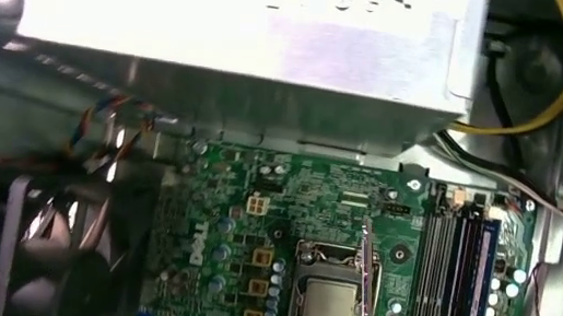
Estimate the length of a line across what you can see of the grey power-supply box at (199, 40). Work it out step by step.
Real size: about 13.3 cm
Endpoints: (23, 40), (480, 40)
Size in pixels = 480 - 23 = 457 px
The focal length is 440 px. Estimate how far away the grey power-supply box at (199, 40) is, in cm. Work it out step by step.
Depth = focal length * real size / size in pixels = 440 * 13.3 / 457 = 12.8 cm
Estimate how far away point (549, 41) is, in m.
0.276
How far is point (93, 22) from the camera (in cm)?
12.1
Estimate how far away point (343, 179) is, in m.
0.265
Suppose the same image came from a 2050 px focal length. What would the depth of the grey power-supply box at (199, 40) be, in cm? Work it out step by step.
Depth = focal length * real size / size in pixels = 2050 * 13.3 / 457 = 59.7 cm
